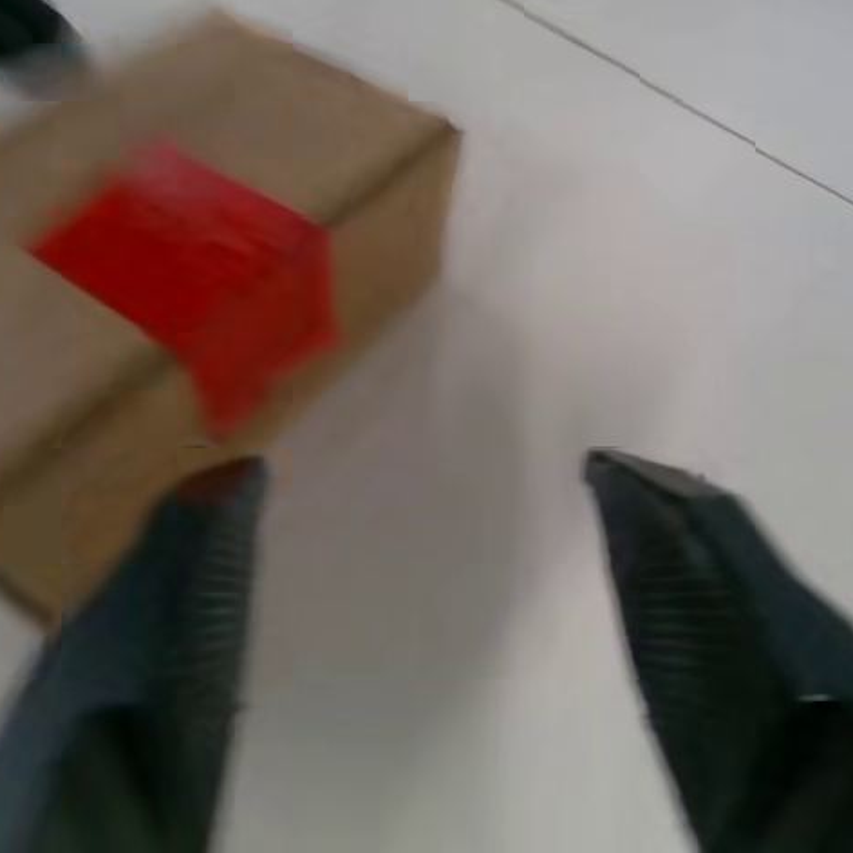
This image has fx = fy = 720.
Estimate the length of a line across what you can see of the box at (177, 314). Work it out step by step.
True size ~ 10.2 cm
Edge pixels: (20, 125), (277, 435)
Size in pixels = sqrt((277 - 20)**2 + (435 - 125)**2) = 403 px
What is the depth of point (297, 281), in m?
0.165
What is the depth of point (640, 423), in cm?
20.0
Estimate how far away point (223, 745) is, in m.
0.072
